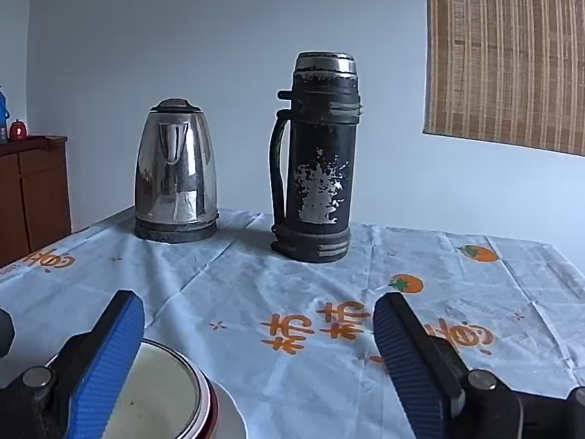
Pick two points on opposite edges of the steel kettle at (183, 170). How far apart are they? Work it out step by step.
True size ≈ 14.5 cm
Opposite edges: (136, 170), (214, 170)
Size in the image = 214 − 136 = 78 px
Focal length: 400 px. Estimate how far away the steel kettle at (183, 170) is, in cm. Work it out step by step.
Depth = focal length × true size / size in the image = 400 × 14.5 / 78 = 74.4 cm
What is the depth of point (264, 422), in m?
0.297
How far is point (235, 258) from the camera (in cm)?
63.7
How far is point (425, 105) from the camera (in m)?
1.717
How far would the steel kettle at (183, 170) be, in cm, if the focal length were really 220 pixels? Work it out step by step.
Depth = focal length × true size / size in the image = 220 × 14.5 / 78 = 40.9 cm
